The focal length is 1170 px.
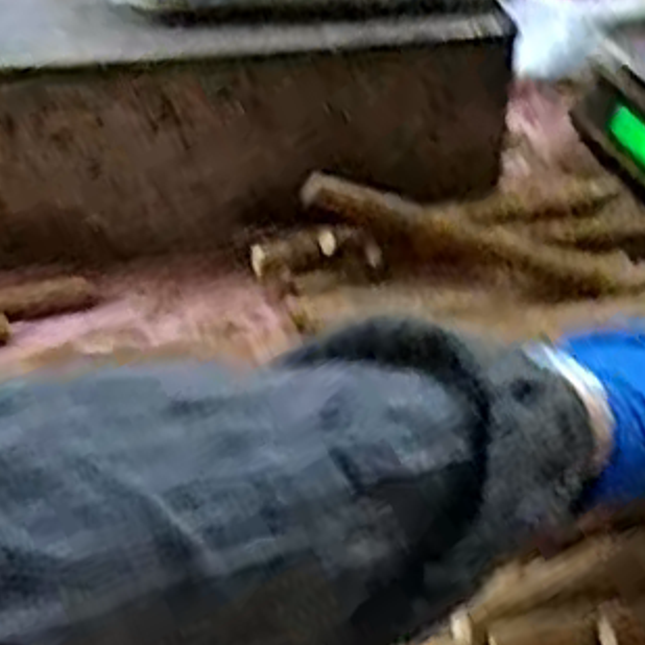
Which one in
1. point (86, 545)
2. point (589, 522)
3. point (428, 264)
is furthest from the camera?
point (428, 264)

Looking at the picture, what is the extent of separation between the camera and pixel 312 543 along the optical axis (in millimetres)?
323

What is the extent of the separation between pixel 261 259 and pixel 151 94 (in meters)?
0.136

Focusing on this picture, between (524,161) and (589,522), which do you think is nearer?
(589,522)

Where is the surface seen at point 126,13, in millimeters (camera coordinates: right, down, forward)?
(-132, -209, 795)

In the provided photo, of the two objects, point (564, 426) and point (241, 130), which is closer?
point (564, 426)

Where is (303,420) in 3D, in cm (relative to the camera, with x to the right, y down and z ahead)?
(-0.5, 2.8, 34.2)

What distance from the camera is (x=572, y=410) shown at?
41.0 cm

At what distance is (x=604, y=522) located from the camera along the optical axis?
0.527 m

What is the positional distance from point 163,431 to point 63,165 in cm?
56.0

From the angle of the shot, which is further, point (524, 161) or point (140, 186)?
point (524, 161)

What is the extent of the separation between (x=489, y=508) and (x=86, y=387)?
144mm

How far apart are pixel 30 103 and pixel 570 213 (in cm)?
39.6

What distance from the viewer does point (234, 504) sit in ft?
1.002

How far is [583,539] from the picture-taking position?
529 mm

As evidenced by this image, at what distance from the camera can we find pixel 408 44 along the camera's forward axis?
80.9cm

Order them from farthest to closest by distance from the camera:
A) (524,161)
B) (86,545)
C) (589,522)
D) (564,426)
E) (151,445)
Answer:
(524,161) → (589,522) → (564,426) → (151,445) → (86,545)

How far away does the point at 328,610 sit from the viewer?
0.341m

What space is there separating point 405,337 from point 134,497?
15.0 centimetres

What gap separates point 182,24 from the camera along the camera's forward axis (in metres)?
0.824

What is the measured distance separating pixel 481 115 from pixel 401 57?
0.083 m

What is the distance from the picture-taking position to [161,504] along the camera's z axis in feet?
0.944

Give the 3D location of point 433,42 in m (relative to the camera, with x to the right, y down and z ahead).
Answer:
(0.077, -0.195, 0.811)
